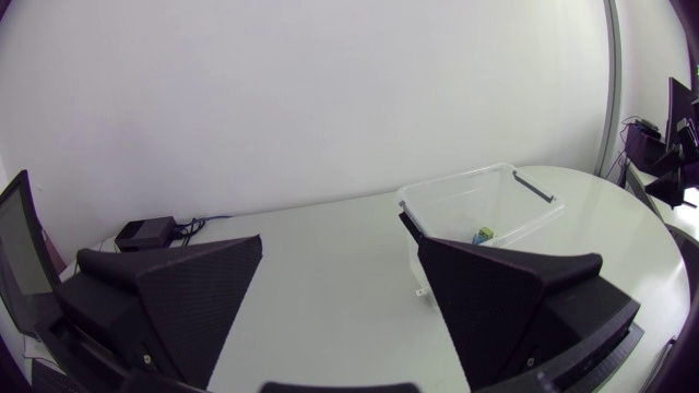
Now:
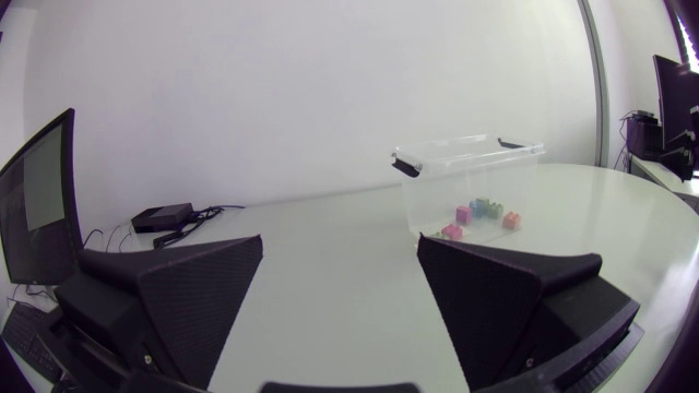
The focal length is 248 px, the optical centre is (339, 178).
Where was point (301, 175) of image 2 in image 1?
[290, 182]
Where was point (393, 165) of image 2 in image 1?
[403, 220]
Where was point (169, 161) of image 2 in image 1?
[143, 171]
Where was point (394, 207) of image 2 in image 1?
[393, 229]
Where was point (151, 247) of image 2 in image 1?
hidden
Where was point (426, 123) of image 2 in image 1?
[429, 124]
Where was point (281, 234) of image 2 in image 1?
[275, 265]
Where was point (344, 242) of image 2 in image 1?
[344, 283]
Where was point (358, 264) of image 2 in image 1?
[361, 316]
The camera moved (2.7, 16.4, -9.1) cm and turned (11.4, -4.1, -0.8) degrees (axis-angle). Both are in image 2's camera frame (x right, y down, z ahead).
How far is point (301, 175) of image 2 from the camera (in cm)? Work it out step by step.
Match in image 1: (290, 182)
Lens distortion: small
With the camera's turn undone = (290, 182) rotated by (-11.4, 4.1, 0.8) degrees = (307, 231)
Disparity in y = 231 - 175 = 56 px
Pixels from centre = 231 - 178 = 53 px
Depth = (focal length · move down - pixels from centre · move ahead) / disparity = (248 · 16.4 - 53 · (-9.1)) / 56 = (4067.2 - (-482.3)) / 56 = 4549.5 / 56 = 81.2 cm
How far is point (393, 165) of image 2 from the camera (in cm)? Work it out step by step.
Match in image 1: (403, 220)
Lens distortion: small
With the camera's turn undone = (403, 220) rotated by (-11.4, 4.1, 0.8) degrees = (426, 276)
Disparity in y = 276 - 165 = 111 px
Pixels from centre = 276 - 178 = 98 px
Depth = (focal length · move down - pixels from centre · move ahead) / disparity = (248 · 16.4 - 98 · (-9.1)) / 111 = (4067.2 - (-891.8)) / 111 = 4959 / 111 = 44.7 cm
